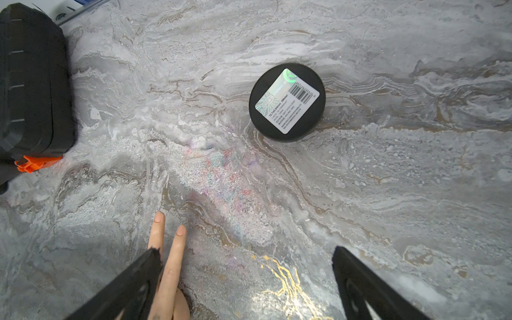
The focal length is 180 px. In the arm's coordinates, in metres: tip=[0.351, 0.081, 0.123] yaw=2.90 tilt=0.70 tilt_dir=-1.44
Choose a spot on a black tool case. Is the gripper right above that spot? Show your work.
Black tool case: pixel (36, 115)
Going straight down, the gripper lands at: (279, 223)
Gap right in the picture ~ -0.372 m
Gap up in the picture ~ 0.142 m
Picture right, in the arm's axes = (cos(yaw), sin(yaw)) = (cos(2.90), sin(2.90)) = (-0.971, 0.239)
Picture up, in the arm's axes = (-sin(yaw), cos(yaw)) = (-0.239, -0.971)
Move = gap right * picture right + gap up * picture up = -0.372 * (-0.971, 0.239) + 0.142 * (-0.239, -0.971) = (0.327, -0.227) m
New position = tip + move = (0.351, 0.081) + (0.327, -0.227) = (0.678, -0.146) m
Length of the move = sqrt(0.327**2 + (-0.227)**2) = 0.398 m
Lined up (within 0.02 m)? 0.398 >= 0.02, so no
